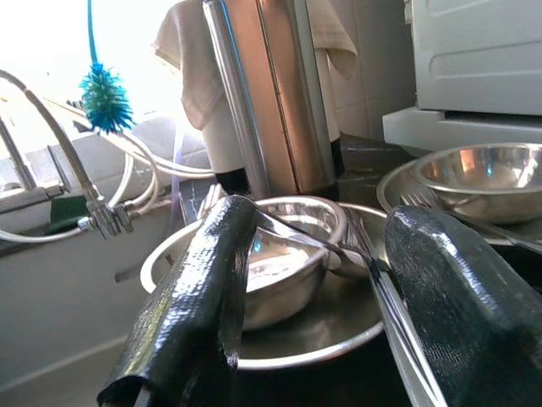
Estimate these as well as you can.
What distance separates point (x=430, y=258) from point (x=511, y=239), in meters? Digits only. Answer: 0.176
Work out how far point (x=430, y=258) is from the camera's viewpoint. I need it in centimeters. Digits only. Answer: 7.3
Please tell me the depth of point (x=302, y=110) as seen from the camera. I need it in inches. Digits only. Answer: 15.1
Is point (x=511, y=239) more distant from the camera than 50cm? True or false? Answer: False.
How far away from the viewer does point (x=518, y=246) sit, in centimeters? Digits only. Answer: 20.2
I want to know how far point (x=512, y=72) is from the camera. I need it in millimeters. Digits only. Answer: 403
